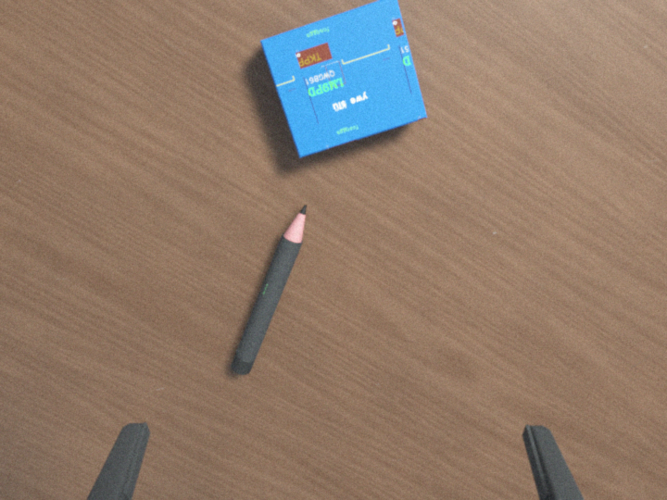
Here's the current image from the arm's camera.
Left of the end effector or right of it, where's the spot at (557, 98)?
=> Right.
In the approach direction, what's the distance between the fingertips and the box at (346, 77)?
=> 8.1 inches.
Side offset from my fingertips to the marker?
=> Left by 1.6 inches.
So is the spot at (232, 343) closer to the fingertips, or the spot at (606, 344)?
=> The spot at (232, 343).
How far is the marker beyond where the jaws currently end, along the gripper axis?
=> 6.8 inches.
